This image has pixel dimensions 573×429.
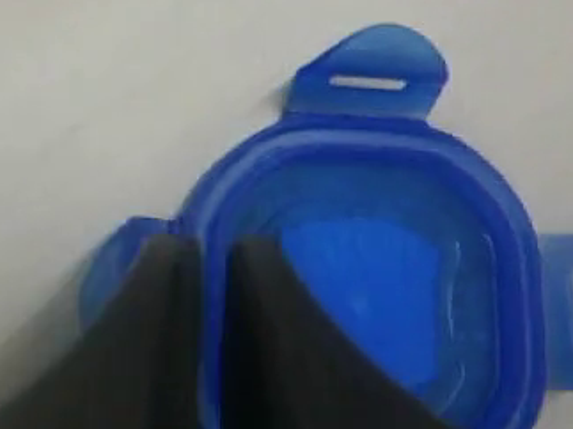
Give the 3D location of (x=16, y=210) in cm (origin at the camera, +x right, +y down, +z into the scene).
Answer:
(-5.5, -0.1, 17.6)

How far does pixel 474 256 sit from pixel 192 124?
0.069 m

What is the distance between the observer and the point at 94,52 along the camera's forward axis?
18.4 cm

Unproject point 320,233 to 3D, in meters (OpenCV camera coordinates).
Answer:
(0.007, 0.004, 0.193)

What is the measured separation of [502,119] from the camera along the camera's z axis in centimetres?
21.0

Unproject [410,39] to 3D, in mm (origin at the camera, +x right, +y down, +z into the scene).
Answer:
(27, -38, 191)

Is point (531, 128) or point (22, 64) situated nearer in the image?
point (22, 64)

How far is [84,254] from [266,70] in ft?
0.188

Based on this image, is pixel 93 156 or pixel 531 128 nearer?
pixel 93 156

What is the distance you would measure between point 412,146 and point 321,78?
0.99 inches

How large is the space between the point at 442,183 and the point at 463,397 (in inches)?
1.80

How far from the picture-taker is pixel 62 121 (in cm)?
18.0

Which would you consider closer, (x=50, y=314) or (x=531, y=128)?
(x=50, y=314)

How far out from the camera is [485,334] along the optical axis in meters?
0.198

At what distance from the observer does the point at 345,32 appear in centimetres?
20.1

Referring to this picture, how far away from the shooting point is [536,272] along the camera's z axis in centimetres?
19.9

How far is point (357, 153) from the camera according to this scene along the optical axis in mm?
193

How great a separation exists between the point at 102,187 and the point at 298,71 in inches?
1.97

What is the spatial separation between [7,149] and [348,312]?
3.14 inches

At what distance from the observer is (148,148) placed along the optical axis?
7.28 inches

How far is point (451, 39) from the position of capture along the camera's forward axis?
209mm
